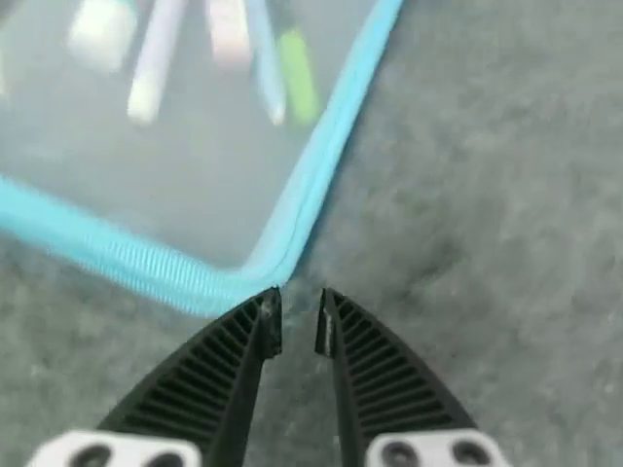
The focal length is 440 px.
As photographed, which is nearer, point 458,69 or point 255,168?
point 255,168

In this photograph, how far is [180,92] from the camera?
17.8 centimetres

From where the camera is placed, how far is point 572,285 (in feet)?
0.665

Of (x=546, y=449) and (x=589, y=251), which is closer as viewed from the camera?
(x=546, y=449)

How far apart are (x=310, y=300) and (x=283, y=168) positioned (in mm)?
55

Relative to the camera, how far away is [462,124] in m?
0.213

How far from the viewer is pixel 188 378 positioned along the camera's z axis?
0.093 m

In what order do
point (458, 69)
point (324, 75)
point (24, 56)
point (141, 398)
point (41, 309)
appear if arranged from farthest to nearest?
point (458, 69) → point (324, 75) → point (24, 56) → point (41, 309) → point (141, 398)

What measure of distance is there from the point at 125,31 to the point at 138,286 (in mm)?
105

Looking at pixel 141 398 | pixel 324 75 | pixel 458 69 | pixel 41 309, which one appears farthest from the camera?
pixel 458 69

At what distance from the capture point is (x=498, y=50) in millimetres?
236

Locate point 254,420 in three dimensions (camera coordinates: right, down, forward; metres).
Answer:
(-0.023, 0.064, 0.151)

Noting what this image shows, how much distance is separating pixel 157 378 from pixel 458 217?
147 mm

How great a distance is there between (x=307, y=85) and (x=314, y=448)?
0.147 meters

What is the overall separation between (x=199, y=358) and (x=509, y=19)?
0.246 metres

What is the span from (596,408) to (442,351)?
0.076m

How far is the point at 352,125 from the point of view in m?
0.195

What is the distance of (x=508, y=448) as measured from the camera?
173 mm

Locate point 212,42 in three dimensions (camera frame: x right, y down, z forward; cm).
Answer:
(-4.7, -8.2, 18.9)

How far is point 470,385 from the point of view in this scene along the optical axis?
17.5 centimetres

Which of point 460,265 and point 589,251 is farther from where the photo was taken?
point 589,251

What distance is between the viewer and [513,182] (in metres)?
0.210

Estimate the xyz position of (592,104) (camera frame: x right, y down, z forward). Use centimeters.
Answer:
(14.9, -7.1, 24.1)
